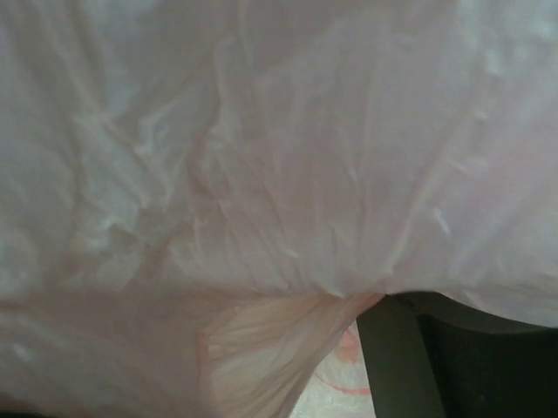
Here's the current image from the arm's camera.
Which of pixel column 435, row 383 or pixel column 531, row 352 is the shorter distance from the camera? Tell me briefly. Pixel column 531, row 352 is nearer.
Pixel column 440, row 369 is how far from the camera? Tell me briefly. About 2.4 inches from the camera.
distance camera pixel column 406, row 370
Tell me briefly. Pixel column 406, row 370 sits about 3.1 inches away.
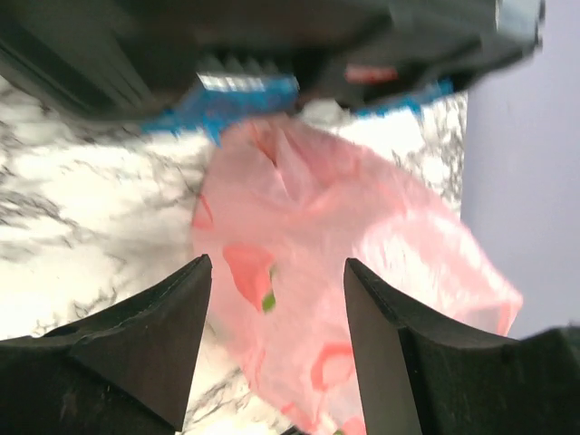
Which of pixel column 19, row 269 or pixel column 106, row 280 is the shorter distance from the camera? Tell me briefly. Pixel column 19, row 269 is nearer.
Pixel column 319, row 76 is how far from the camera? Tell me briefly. About 7.8 inches from the camera.
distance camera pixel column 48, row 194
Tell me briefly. Pixel column 48, row 194 sits about 9.7 inches away.
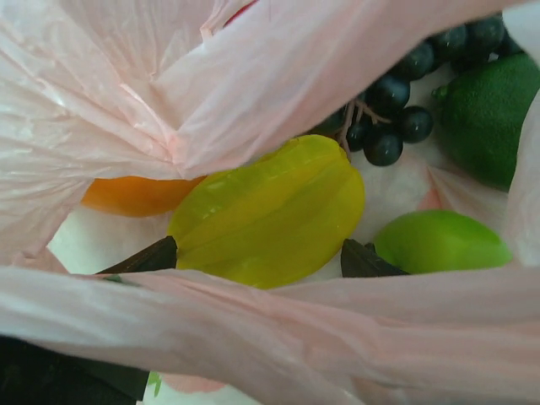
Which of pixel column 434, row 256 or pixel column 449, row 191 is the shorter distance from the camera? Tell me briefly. Pixel column 434, row 256 is nearer.
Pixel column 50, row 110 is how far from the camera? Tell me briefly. About 4.7 inches from the camera.
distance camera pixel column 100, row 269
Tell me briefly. Pixel column 100, row 269 sits about 6.9 inches away.
